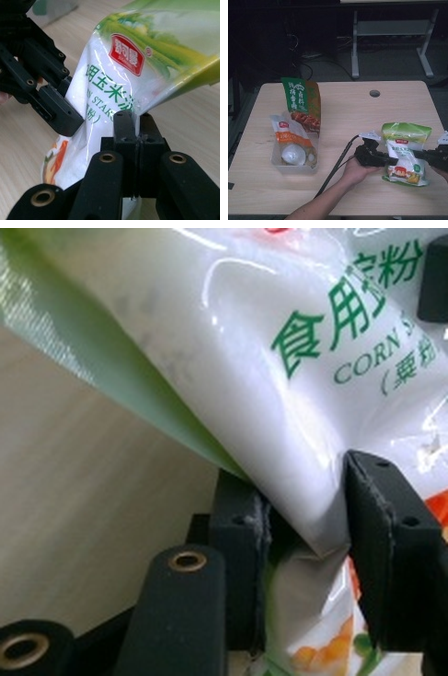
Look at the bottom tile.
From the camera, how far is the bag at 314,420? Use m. About 0.088m.
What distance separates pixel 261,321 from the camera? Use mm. Close to 78mm.
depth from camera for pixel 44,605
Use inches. Somewhere near 4.9in.
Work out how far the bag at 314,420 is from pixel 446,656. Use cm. I'd say 4.6cm.
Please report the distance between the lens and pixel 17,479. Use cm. 14.3cm from the camera.
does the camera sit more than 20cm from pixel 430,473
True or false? False
